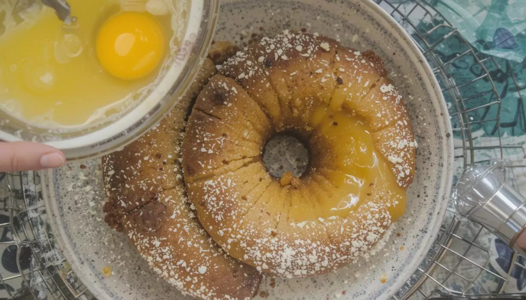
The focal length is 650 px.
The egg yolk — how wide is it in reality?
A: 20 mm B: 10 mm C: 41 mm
C: 41 mm
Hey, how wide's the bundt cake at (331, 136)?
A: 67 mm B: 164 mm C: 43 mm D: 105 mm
B: 164 mm
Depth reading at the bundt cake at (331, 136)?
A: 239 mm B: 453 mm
B: 453 mm
